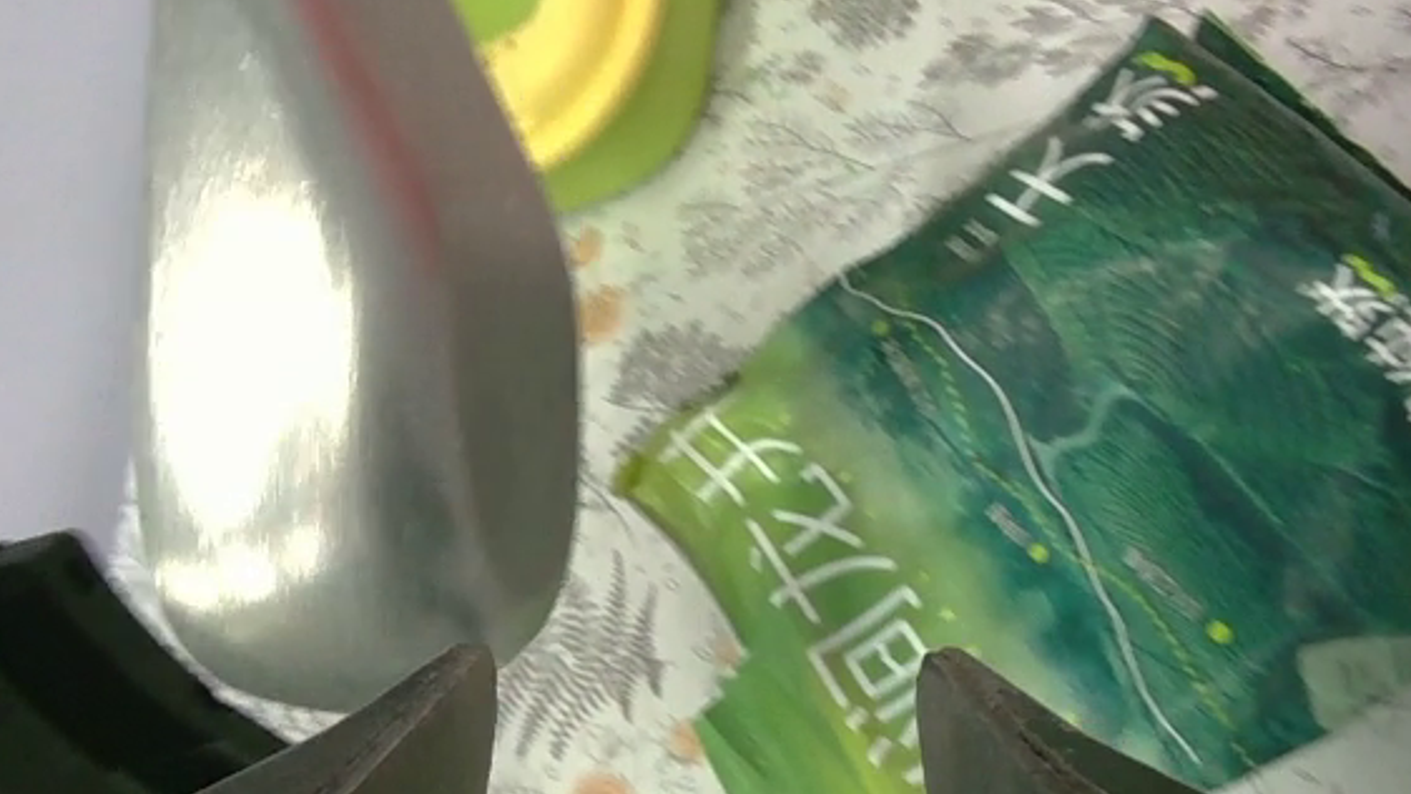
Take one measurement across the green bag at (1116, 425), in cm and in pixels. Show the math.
True span ≈ 19.3 cm
Opposite edges: (977, 186), (1302, 743)
Apparent span = √((1302 - 977)² + (743 - 186)²) = 645 px
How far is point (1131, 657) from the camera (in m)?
0.294
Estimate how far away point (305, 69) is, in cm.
13.7
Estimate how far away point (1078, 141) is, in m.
0.327
